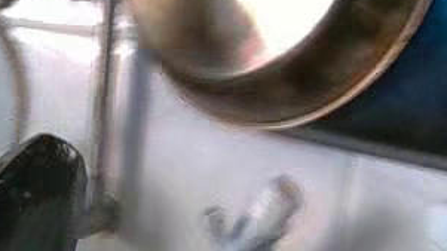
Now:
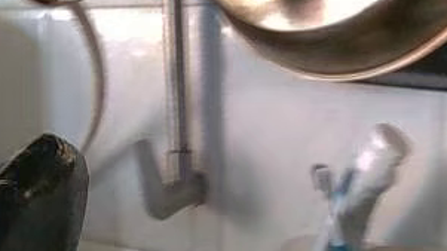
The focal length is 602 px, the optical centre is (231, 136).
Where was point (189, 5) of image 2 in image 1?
[121, 38]
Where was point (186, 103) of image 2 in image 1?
[107, 131]
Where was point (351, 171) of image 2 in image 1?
[244, 218]
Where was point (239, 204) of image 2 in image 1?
[149, 236]
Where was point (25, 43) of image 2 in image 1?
out of view
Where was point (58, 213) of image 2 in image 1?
on the gripper
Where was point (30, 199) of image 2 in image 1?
on the gripper
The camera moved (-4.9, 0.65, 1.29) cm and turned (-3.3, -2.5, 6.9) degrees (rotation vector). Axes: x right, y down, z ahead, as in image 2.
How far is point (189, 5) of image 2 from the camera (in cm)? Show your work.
Same point in image 1: (121, 38)
Lens distortion: small
With the camera's turn undone = (121, 38) rotated by (3.3, 2.5, -6.9) degrees = (134, 15)
Disparity in x = 134 - 189 = -55 px
Pixels from centre = 134 - 231 = -97 px
Depth = (focal length * move right - pixels from centre * move ahead) / disparity = (602 * (-4.9) - (-97) * 1.29) / (-55) = (-2949.8 - (-125.13)) / (-55) = -2824.67 / (-55) = 51.4 cm
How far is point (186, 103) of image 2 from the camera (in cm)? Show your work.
Same point in image 1: (107, 131)
Lens distortion: small
With the camera's turn undone = (107, 131) rotated by (3.3, 2.5, -6.9) degrees = (132, 110)
Disparity in x = 132 - 186 = -54 px
Pixels from centre = 132 - 231 = -99 px
Depth = (focal length * move right - pixels from centre * move ahead) / disparity = (602 * (-4.9) - (-99) * 1.29) / (-54) = (-2949.8 - (-127.71)) / (-54) = -2822.09 / (-54) = 52.3 cm
